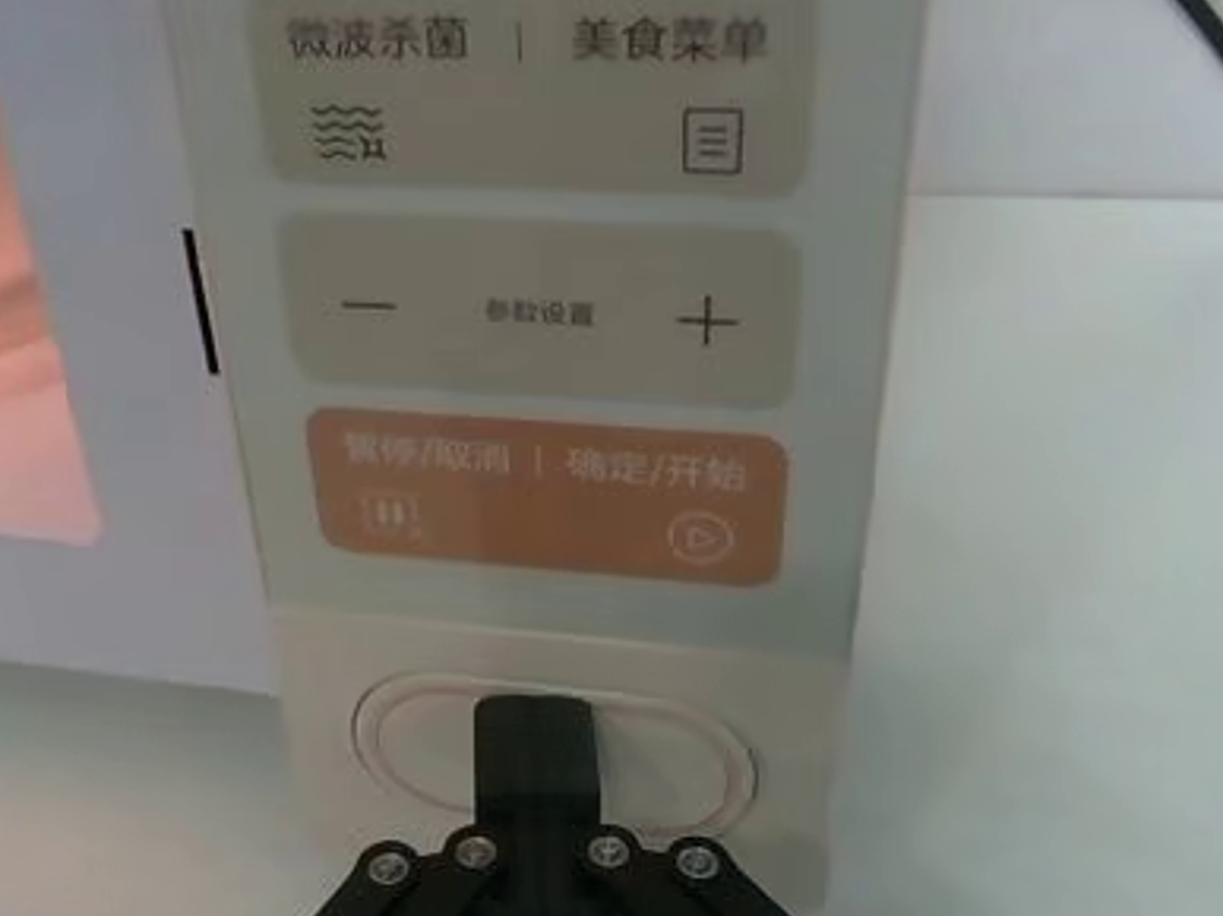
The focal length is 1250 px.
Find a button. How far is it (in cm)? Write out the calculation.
Pixel: (459, 307)
Edges: (285, 295), (797, 320)
Size in pixels = √((797 − 285)² + (320 − 295)²) = 513 px
Physical size ≈ 5.8 cm
Depth = focal length × physical size / size in pixels = 1250 × 5.8 / 513 = 14.1 cm
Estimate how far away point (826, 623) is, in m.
0.155
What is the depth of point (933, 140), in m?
0.429
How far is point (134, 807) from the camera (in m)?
0.226
